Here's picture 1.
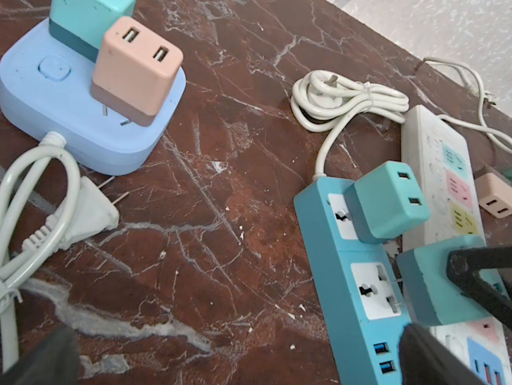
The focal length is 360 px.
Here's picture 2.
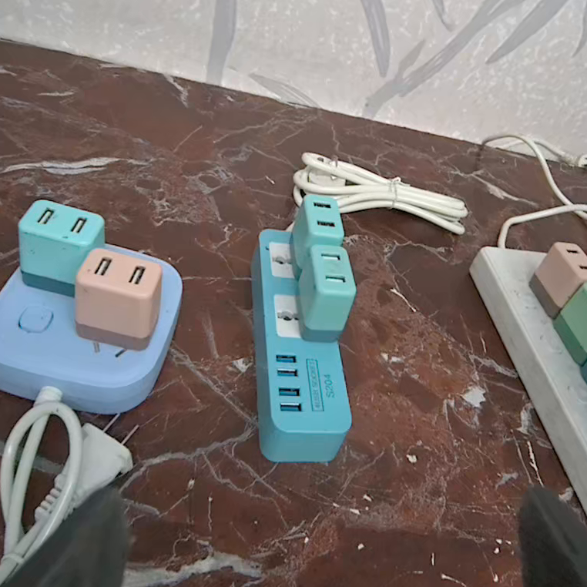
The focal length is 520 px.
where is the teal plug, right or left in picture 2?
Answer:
left
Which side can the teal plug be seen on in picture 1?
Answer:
right
